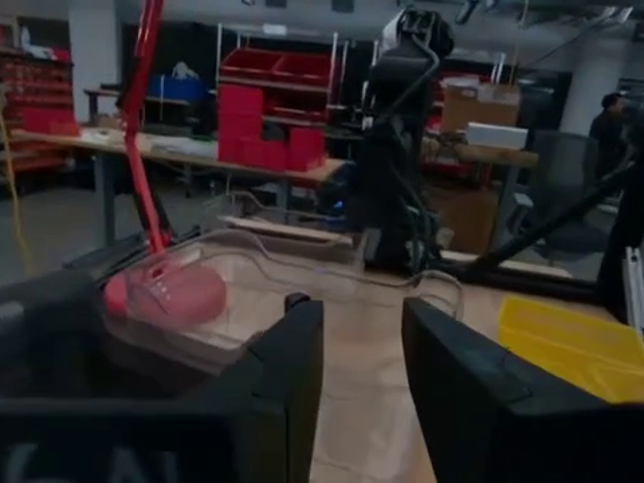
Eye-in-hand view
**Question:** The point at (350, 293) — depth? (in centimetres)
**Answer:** About 66.8 cm.

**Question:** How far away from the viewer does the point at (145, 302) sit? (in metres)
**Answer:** About 0.518 m.

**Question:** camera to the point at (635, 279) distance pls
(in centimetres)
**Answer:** About 67.6 cm.

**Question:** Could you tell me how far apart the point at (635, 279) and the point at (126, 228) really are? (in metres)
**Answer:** About 3.360 m.

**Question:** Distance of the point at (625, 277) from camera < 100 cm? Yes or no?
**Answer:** Yes.

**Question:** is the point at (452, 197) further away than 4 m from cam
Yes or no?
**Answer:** No.

